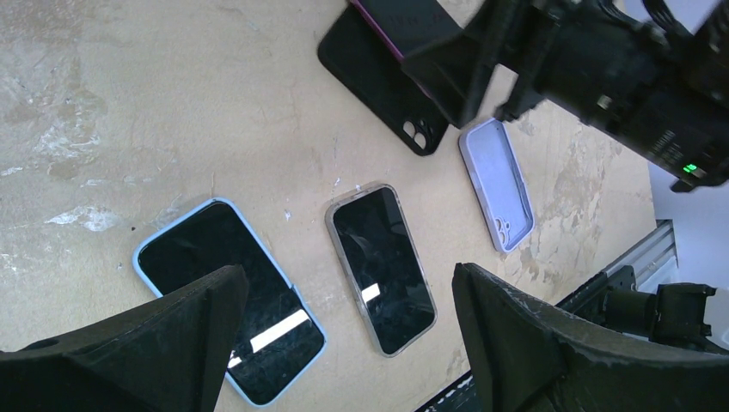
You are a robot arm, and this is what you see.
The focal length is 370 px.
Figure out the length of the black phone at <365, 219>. Probably 0.152m.
